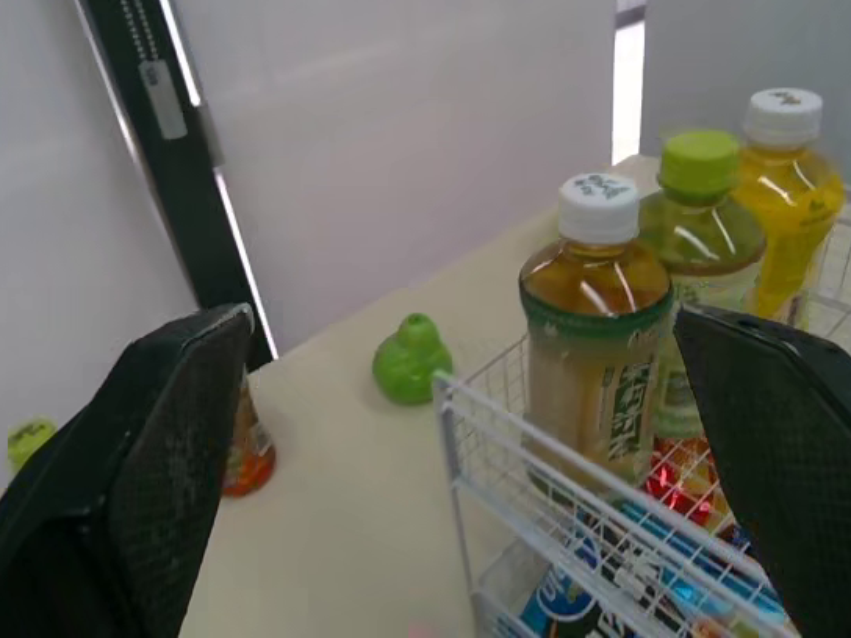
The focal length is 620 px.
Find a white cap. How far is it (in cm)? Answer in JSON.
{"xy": [598, 204], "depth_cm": 22.2}
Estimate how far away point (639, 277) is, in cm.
23.4
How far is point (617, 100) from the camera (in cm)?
109.3
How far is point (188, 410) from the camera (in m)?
0.074
